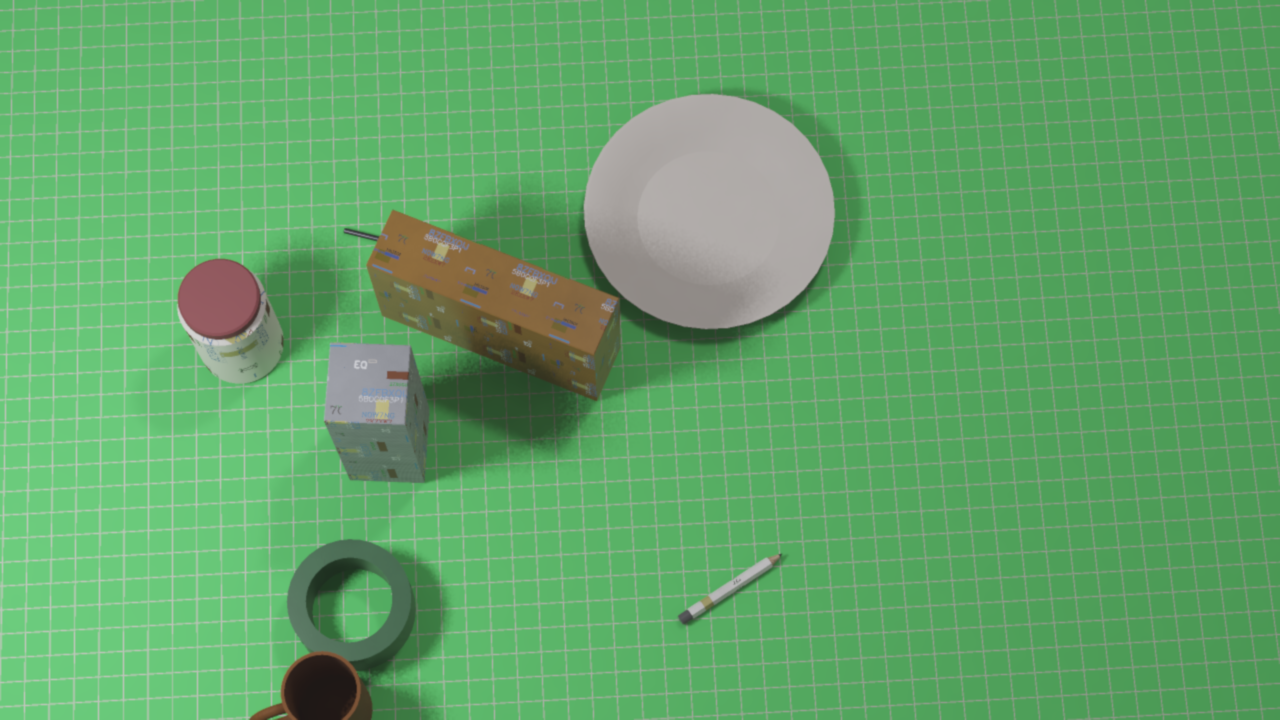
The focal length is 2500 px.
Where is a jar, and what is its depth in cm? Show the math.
Position in the image: (230, 320)
Endpoints: (191, 340), (269, 301)
Span in the image = √((269 − 191)² + (340 − 301)²) = 87 px
Actual span ≈ 7.6 cm
Depth = focal length × actual span / span in the image = 2500 × 7.6 / 87 = 218.4 cm
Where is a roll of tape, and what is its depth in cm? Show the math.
Position in the image: (337, 563)
Endpoints: (292, 579), (412, 625)
Span in the image = √((412 − 292)² + (625 − 579)²) = 129 px
Actual span ≈ 11.5 cm
Depth = focal length × actual span / span in the image = 2500 × 11.5 / 129 = 222.9 cm
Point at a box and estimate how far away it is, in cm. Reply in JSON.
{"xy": [377, 412], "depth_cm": 209.4}
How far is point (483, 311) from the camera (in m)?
2.18
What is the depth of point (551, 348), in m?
2.20
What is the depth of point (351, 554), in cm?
220.9
